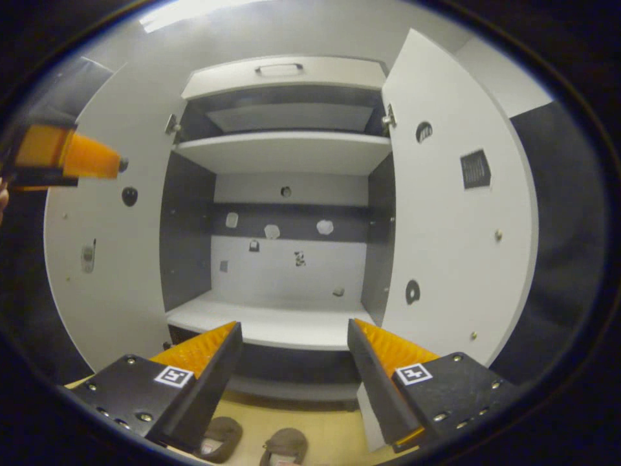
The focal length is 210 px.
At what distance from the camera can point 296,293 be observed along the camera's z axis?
2.052ft

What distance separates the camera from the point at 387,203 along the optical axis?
1.442ft

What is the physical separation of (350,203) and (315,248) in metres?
0.189

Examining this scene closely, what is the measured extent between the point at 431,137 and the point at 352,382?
24.27 inches

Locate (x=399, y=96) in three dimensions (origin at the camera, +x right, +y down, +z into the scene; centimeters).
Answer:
(16.5, -27.5, 27.1)

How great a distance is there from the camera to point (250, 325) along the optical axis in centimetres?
41.6

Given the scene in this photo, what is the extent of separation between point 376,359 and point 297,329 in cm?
38.4

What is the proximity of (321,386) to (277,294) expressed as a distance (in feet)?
1.150

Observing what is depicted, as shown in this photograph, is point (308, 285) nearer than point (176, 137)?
No

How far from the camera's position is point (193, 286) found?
1.721ft

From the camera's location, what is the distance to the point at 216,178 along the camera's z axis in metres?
0.629

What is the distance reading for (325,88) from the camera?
0.359 meters

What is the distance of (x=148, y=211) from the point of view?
32.6 cm

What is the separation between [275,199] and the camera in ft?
2.069

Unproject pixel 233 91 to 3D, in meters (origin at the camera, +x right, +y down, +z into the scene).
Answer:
(-0.173, -0.384, 0.359)

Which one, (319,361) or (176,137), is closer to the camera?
(176,137)

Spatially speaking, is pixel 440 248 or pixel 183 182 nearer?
pixel 440 248
